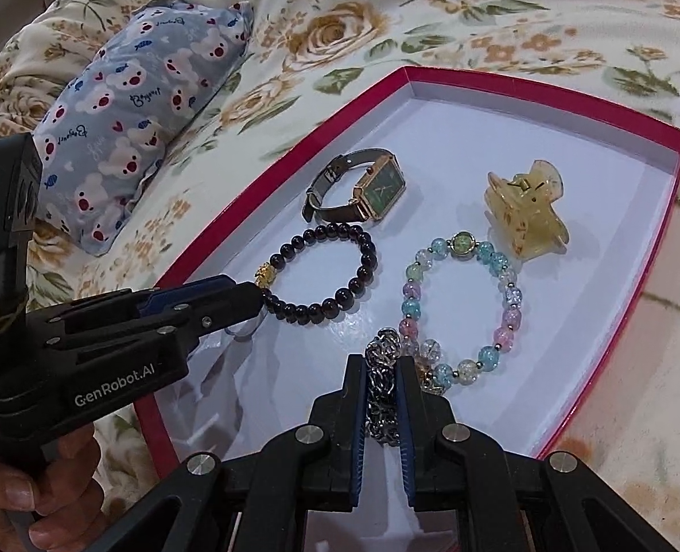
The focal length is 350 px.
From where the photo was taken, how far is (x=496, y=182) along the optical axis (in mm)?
135

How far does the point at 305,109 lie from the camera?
0.367 meters

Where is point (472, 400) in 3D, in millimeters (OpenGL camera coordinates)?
(47, -46, -116)

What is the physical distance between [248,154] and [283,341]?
257mm

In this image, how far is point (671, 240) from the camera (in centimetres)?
10.7

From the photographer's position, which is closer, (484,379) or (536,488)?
(536,488)

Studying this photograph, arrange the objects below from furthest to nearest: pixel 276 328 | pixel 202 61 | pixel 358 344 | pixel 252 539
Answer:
pixel 202 61 → pixel 276 328 → pixel 358 344 → pixel 252 539

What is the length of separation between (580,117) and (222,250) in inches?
9.40

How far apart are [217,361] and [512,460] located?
158mm

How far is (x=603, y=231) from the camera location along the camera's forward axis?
12.7cm

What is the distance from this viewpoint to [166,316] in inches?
5.26

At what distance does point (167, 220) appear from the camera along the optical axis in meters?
0.376

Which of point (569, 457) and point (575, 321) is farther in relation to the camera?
point (575, 321)

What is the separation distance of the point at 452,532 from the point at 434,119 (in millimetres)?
241

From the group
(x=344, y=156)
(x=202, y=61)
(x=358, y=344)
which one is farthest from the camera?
(x=202, y=61)

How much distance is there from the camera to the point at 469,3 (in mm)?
319

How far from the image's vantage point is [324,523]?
4.38 inches

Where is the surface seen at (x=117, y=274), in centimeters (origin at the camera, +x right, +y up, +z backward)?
(-27.8, 0.1, -37.8)

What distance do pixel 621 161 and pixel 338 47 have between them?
1.371ft

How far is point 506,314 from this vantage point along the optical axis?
5.00 inches

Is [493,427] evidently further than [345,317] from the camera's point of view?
No

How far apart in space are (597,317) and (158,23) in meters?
0.773

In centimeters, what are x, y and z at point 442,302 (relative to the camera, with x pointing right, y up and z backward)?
(4.3, -1.2, -14.5)
